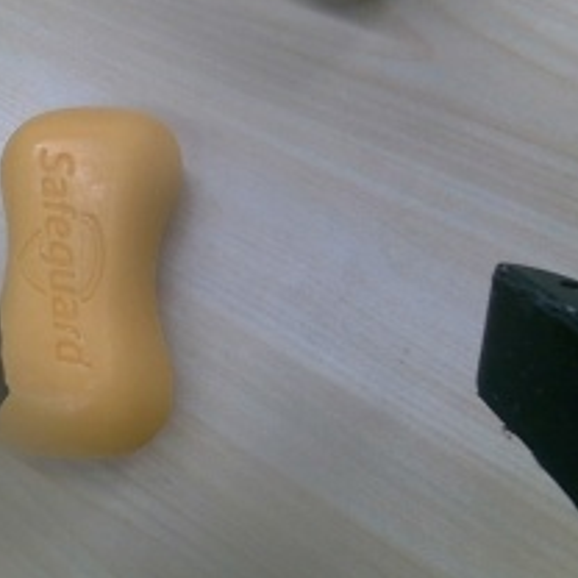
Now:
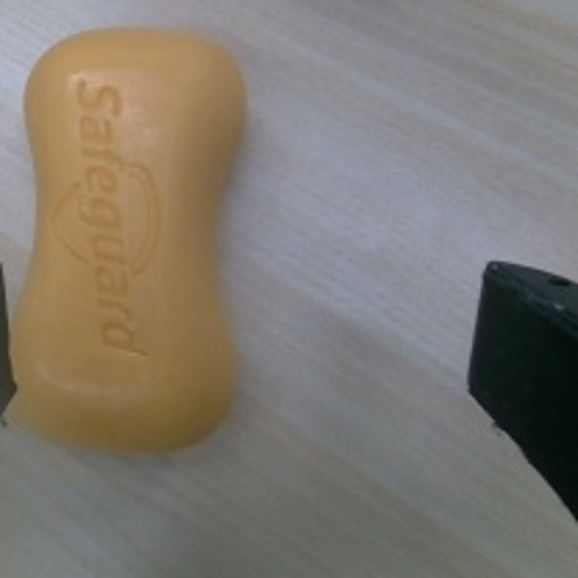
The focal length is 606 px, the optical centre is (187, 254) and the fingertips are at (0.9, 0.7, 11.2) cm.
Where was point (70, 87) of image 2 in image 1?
[35, 154]
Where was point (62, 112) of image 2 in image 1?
[28, 174]
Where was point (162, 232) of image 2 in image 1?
[107, 267]
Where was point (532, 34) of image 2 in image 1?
[419, 105]
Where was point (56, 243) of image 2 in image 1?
[21, 277]
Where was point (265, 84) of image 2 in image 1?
[201, 150]
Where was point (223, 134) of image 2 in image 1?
[160, 189]
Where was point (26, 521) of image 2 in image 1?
out of view
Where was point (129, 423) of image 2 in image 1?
[78, 427]
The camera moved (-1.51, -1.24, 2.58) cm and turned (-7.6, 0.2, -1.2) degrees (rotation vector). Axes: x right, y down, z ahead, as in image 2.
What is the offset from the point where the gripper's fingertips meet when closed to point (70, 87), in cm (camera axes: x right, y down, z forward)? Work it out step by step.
In image 1: (35, 154)
Lens distortion: small
With the camera's turn undone = (35, 154) rotated by (7.6, -0.2, 1.2) degrees = (31, 66)
Disparity in x = 31 - 70 = -39 px
Pixels from centre = 31 - 187 = -156 px
Depth = (focal length * move right - pixels from centre * move ahead) / disparity = (606 * (-1.51) - (-156) * 2.58) / (-39) = (-915.06 - (-402.48)) / (-39) = -512.58 / (-39) = 13.1 cm
Right of the camera = (x - centre x) * depth / focal length = (70 - 187) * 13.1 / 606 = -2.5 cm
Down from the camera = (y - centre y) * depth / focal length = (87 - 254) * 13.1 / 606 = -3.6 cm
From the fingertips = (right, down, depth) - fingertips = (-2.5, -3.6, 13.1) - (0.9, 0.7, 11.2) = (-3.4, -4.3, 1.9) cm
If I closed now, would that point be between the fingertips? no
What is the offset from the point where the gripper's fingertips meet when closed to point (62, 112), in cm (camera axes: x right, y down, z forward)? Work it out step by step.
In image 1: (28, 174)
Lens distortion: small
With the camera's turn undone = (28, 174) rotated by (7.6, -0.2, 1.2) degrees = (24, 87)
Disparity in x = 24 - 62 = -38 px
Pixels from centre = 24 - 187 = -163 px
Depth = (focal length * move right - pixels from centre * move ahead) / disparity = (606 * (-1.51) - (-163) * 2.58) / (-38) = (-915.06 - (-420.54)) / (-38) = -494.52 / (-38) = 13.0 cm
Right of the camera = (x - centre x) * depth / focal length = (62 - 187) * 13.0 / 606 = -2.7 cm
Down from the camera = (y - centre y) * depth / focal length = (112 - 254) * 13.0 / 606 = -3.0 cm
From the fingertips = (right, down, depth) - fingertips = (-2.7, -3.0, 13.0) - (0.9, 0.7, 11.2) = (-3.6, -3.7, 1.8) cm
If I closed now, would that point be between the fingertips? no
